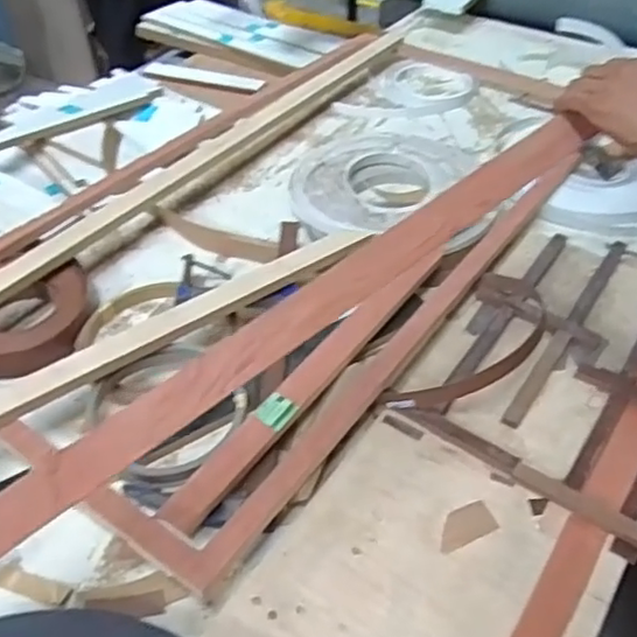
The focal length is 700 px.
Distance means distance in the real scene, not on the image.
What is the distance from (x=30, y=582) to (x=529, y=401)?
0.582 m

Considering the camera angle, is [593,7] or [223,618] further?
[593,7]

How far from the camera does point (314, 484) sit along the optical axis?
0.752 m

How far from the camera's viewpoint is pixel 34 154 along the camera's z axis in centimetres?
152.5

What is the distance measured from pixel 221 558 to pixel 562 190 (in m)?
0.845

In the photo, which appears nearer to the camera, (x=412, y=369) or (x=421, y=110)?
(x=412, y=369)

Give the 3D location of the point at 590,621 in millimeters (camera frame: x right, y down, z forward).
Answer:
(259, 288, 664)

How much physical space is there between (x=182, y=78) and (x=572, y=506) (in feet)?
5.081

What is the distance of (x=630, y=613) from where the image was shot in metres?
1.243

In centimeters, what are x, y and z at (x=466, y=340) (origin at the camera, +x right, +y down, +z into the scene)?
(19.0, 2.8, 89.9)

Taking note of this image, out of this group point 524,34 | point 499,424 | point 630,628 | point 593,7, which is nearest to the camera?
point 499,424

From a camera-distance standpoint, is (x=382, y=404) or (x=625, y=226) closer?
(x=382, y=404)

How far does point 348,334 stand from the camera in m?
0.893

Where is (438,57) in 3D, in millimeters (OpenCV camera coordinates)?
(259, -564, 1511)

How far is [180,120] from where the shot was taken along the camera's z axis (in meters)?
1.629

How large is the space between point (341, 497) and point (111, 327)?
41.6 cm

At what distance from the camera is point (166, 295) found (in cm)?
100.3

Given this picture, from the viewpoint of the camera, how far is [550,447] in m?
0.789

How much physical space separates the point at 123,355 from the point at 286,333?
356 millimetres

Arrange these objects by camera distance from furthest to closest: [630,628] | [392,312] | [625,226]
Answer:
[630,628], [625,226], [392,312]

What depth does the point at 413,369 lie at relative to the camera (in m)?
0.871

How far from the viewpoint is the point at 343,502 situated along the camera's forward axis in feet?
2.451

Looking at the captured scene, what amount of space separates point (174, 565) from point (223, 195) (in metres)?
0.699
